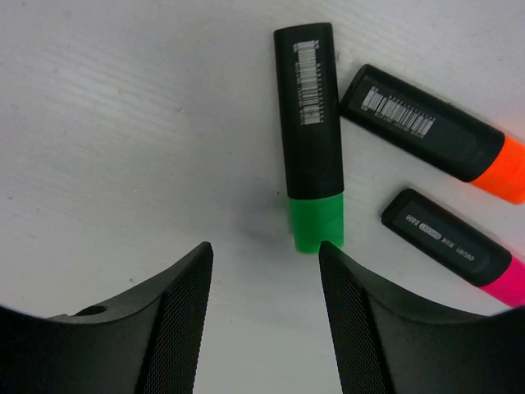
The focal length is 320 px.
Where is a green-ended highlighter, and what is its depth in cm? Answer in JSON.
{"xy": [305, 53], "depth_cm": 12.7}
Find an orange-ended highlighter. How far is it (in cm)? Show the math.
Pixel: (394, 110)
Edges: (427, 161), (456, 108)
Size in pixels = sqrt((456 - 427)^2 + (161 - 108)^2) = 60 px
Real size ≈ 2.5 cm
Distance = focal length * real size / size in pixels = 320 * 2.5 / 60 = 13.3 cm
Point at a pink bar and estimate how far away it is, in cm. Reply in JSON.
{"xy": [507, 289], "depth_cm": 17.9}
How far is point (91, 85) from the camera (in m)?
0.139
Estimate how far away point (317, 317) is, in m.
0.206
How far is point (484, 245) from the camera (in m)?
0.169
